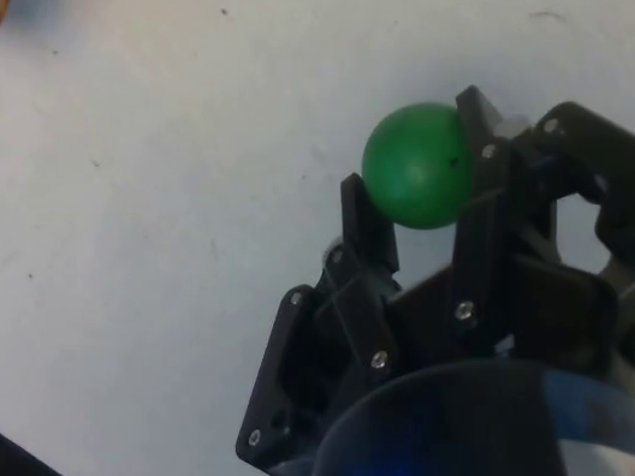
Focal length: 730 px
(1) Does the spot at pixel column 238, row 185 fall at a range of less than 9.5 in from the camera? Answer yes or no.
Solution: no
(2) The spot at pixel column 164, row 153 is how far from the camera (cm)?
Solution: 41.2 cm.
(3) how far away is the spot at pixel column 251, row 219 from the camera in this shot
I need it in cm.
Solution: Around 42.7 cm.
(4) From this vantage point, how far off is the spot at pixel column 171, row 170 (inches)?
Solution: Looks like 16.4 in.
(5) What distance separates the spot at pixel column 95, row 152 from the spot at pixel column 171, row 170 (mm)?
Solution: 44 mm or so.
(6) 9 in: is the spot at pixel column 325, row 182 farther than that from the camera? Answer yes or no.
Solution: yes
